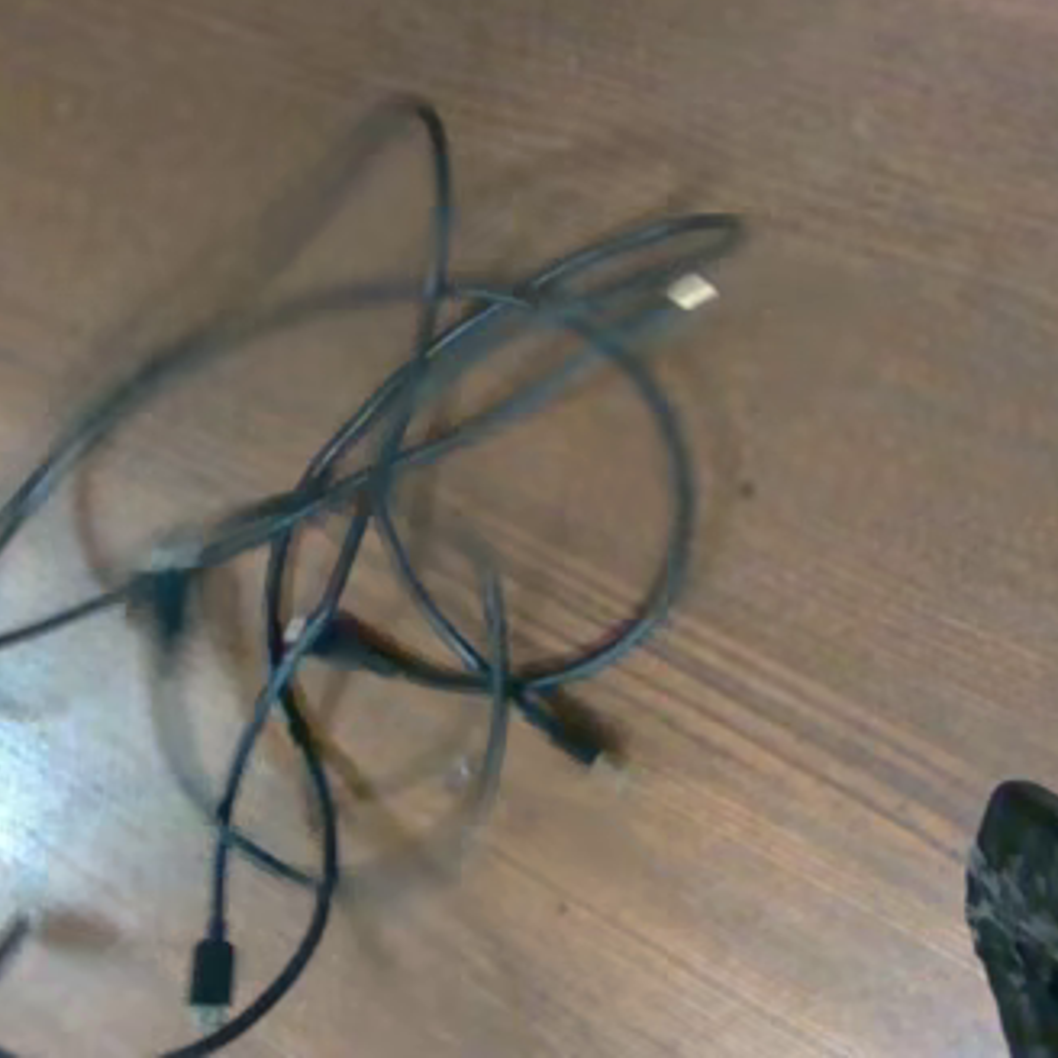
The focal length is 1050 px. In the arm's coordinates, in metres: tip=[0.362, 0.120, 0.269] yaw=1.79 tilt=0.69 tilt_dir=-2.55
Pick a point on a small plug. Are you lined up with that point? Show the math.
Small plug: pixel (214, 959)
Spot straight below the gripper: (691, 735)
Error right in the image ≈ -0.180 m
Error up in the image ≈ -0.086 m
Image right, in the arm's axes = (cos(yaw), sin(yaw)) = (cos(1.79), sin(1.79)) = (-0.217, 0.976)
Image up, in the arm's axes = (-sin(yaw), cos(yaw)) = (-0.976, -0.217)
Move = error right × image right + error up × image up = -0.180 × (-0.217, 0.976) + (-0.086) × (-0.976, -0.217) = (0.123, -0.157) m
Goal = tip + move = (0.362, 0.120) + (0.123, -0.157) = (0.485, -0.037) m
Distance to move = √(0.123² + (-0.157)²) = 0.199 m
Lined up (within 0.02 m)? 0.199 ≥ 0.02, so no
